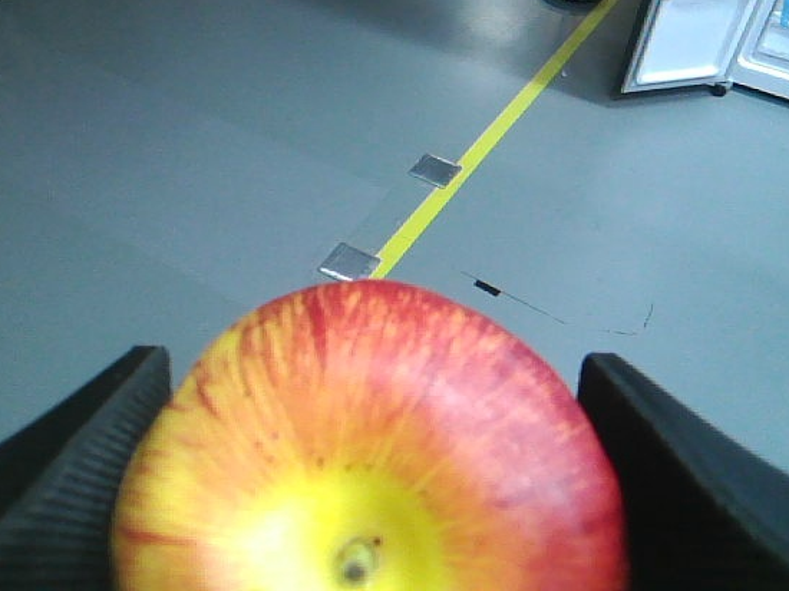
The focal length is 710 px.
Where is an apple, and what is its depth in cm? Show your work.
Pixel: (373, 455)
Endpoints: (147, 435), (594, 435)
Size in pixels = 594 - 147 = 447 px
Physical size: about 6.1 cm
Depth = focal length * physical size / size in pixels = 710 * 6.1 / 447 = 9.7 cm
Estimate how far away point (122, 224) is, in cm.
179.0
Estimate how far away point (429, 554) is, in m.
0.087
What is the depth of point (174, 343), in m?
1.522
